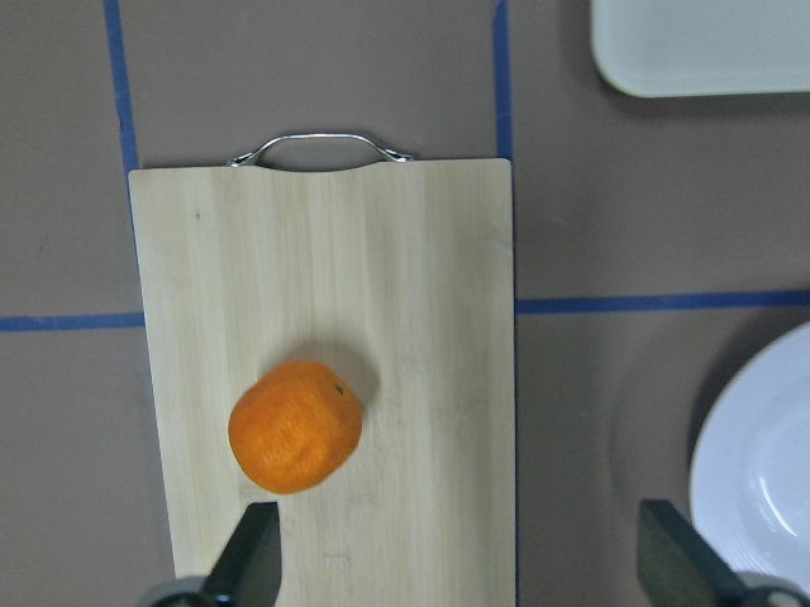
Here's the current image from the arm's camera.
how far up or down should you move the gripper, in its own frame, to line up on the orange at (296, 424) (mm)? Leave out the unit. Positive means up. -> -25
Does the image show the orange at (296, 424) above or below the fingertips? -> above
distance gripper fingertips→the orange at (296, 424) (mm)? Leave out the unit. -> 175
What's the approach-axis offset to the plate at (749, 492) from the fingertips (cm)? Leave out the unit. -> 22.0
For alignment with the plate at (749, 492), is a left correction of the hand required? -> no
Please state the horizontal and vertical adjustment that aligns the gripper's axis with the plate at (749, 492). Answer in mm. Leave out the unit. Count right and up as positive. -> [212, -92]
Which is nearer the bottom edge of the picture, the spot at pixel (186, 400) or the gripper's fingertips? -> the gripper's fingertips
